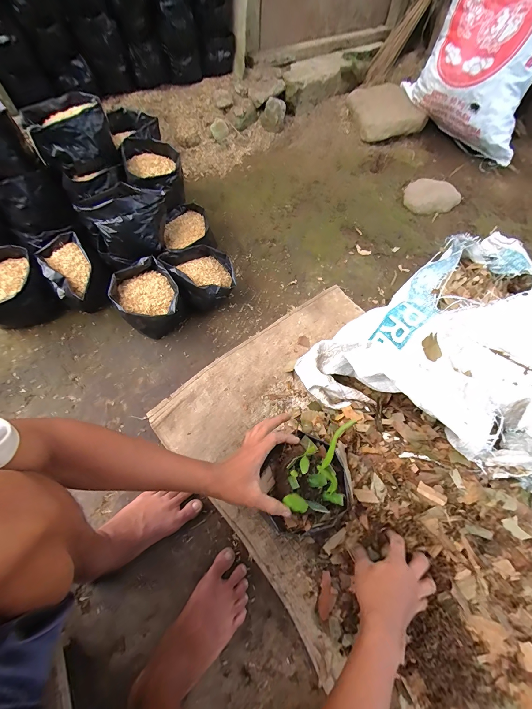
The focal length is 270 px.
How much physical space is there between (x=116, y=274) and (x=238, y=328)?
310 mm

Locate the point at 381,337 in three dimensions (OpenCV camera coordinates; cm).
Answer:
(26.7, -3.9, 63.4)

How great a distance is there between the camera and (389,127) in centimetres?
103.6

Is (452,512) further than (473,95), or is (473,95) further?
(473,95)

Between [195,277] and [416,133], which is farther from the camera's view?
[416,133]

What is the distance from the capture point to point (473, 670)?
40.8cm

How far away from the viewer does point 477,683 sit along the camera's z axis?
0.403 meters

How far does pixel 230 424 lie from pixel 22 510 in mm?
432

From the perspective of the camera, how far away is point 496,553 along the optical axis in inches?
16.23

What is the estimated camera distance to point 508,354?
1.661 ft

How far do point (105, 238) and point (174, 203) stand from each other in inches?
8.11

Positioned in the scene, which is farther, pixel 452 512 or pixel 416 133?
pixel 416 133

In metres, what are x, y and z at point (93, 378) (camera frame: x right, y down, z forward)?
(-0.416, 0.059, 0.662)

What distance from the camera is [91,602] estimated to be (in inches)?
18.32

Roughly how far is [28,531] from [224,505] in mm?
385

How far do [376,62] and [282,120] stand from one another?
21.56 inches

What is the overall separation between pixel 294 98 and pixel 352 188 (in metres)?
0.429

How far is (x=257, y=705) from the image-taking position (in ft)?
1.344

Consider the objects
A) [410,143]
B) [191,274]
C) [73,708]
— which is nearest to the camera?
[73,708]

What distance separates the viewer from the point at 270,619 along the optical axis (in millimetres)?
462

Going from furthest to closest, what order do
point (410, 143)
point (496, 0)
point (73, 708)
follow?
point (410, 143)
point (496, 0)
point (73, 708)

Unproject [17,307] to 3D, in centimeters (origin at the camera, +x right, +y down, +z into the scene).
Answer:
(-56.7, -10.6, 62.7)

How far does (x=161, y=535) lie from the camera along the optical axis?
49.1 cm
